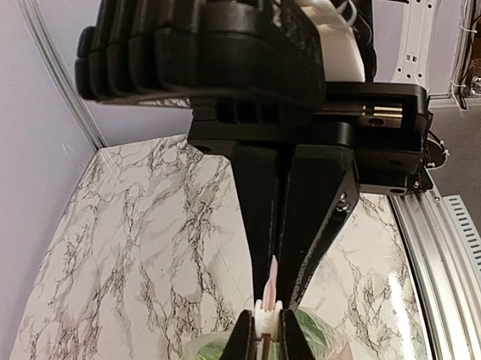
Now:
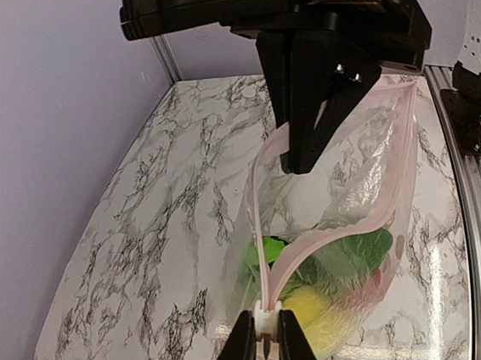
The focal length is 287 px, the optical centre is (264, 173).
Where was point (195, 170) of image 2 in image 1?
[120, 249]
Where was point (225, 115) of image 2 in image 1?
[147, 184]
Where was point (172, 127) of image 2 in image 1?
[96, 202]
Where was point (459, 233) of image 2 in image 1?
[407, 284]
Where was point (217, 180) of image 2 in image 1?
[142, 259]
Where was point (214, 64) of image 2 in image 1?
[135, 127]
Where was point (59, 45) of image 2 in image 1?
out of view
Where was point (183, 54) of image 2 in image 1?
[104, 119]
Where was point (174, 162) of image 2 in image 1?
[100, 241]
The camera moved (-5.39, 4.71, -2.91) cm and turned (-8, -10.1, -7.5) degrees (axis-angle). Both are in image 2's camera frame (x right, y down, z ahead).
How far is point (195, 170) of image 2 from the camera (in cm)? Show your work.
In image 1: (120, 249)
Lens distortion: too large to triangulate
Depth ≈ 55.8 cm
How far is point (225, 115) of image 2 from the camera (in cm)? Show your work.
In image 1: (147, 184)
Lens distortion: too large to triangulate
Depth ≈ 65.1 cm
